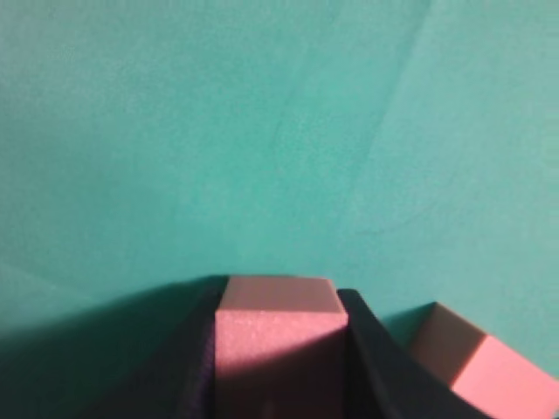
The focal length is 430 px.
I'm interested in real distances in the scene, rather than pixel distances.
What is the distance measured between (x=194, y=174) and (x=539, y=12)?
0.125 metres

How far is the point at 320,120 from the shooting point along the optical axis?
0.137m

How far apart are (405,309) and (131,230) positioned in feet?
0.304

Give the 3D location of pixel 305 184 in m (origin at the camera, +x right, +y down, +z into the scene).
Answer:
(0.008, -0.003, 0.138)

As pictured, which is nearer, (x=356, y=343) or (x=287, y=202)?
(x=356, y=343)

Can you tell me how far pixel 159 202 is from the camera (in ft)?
0.444

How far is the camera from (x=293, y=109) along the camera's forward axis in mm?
136

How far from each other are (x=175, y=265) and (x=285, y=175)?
0.148 ft

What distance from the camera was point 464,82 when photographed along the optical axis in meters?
0.140

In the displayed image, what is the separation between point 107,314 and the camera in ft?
0.445

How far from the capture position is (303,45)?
136 mm

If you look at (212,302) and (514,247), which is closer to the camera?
(212,302)

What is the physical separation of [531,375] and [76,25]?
0.169 meters

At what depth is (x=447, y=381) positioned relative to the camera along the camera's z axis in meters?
0.122

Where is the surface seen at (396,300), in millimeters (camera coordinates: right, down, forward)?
(38, 36, 143)

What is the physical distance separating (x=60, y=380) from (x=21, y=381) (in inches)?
0.48

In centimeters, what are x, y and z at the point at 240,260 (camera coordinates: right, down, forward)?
(-1.3, 2.2, 13.8)

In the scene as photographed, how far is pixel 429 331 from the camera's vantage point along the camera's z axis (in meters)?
0.140

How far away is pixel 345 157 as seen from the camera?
5.44 inches

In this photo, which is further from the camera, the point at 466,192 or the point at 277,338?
the point at 466,192
